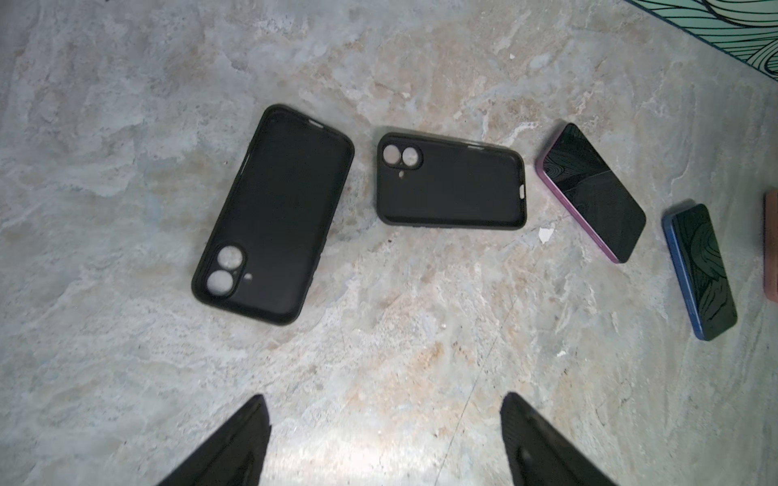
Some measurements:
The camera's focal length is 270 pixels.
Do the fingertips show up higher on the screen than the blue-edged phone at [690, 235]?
Nope.
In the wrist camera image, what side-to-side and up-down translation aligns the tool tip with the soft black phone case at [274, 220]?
Translate 8.1 cm to the left and 1.4 cm up.
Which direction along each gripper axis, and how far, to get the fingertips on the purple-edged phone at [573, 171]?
It needs 20.4 cm to the right, 2.9 cm up and 22.7 cm forward.
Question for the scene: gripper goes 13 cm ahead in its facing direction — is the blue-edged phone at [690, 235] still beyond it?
Yep
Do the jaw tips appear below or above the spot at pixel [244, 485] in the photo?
The jaw tips appear above the spot at pixel [244, 485] in the photo.
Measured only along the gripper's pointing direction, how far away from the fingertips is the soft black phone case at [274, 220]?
13.5 cm ahead.
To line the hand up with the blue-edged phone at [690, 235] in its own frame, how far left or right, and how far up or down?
To center the blue-edged phone at [690, 235] on the tool axis, the gripper moves 37.1 cm to the right and 4.3 cm down.
